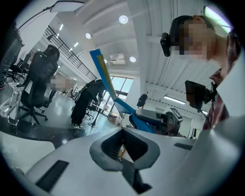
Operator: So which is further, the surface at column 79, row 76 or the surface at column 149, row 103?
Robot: The surface at column 79, row 76.
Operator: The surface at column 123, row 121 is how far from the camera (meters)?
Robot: 4.06 metres.
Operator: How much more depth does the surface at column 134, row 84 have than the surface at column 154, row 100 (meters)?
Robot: 0.97 metres.
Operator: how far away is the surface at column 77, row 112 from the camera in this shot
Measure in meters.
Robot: 1.17 metres.
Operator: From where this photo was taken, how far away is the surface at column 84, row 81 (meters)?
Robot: 5.66 metres.
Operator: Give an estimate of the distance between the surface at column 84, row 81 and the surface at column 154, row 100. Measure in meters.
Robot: 7.07 metres.
